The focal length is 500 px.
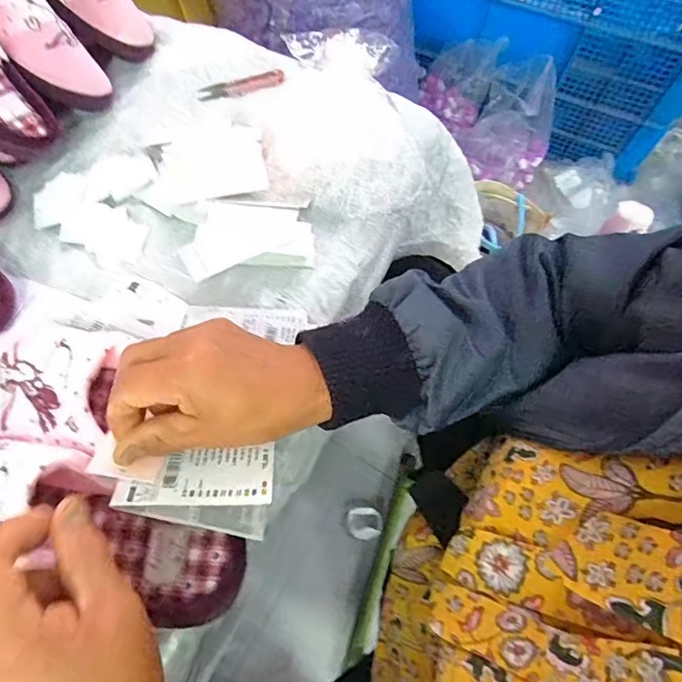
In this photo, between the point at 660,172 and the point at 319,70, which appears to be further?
the point at 660,172

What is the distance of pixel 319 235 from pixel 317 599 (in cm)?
62.9

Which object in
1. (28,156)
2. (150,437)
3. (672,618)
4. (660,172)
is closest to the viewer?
(672,618)

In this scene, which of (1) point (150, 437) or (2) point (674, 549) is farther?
(1) point (150, 437)

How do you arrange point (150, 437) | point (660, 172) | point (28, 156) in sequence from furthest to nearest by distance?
1. point (660, 172)
2. point (28, 156)
3. point (150, 437)

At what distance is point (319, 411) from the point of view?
309mm

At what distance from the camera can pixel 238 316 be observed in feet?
1.408

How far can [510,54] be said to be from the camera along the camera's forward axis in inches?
42.20

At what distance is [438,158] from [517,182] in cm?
70.1

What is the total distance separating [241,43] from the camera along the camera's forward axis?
59.6cm

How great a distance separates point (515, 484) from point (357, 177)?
0.315 meters

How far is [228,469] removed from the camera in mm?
315

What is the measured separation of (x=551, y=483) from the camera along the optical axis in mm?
267

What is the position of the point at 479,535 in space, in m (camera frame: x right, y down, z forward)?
(0.073, 0.102, 0.294)

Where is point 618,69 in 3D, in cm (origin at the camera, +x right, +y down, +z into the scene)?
(58.3, -57.8, 105.8)

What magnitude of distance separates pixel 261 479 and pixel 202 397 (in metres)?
0.065

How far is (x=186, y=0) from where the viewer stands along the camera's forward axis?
95.1 centimetres

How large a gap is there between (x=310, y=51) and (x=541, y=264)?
417 mm

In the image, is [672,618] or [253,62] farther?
[253,62]

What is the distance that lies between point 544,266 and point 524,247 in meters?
0.019

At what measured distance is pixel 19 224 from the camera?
461mm

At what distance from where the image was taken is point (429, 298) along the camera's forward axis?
322 mm

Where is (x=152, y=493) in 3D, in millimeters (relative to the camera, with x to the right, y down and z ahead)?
(-113, 89, 301)
